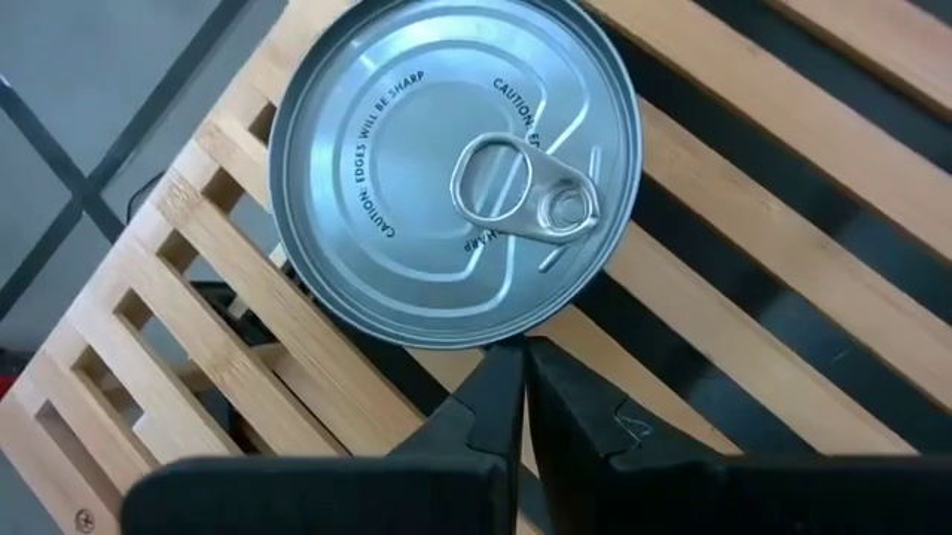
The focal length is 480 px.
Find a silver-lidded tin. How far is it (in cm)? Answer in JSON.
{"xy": [451, 232], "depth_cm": 11.6}
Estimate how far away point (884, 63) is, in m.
0.114
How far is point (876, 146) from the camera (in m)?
0.115
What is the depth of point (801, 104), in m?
0.118
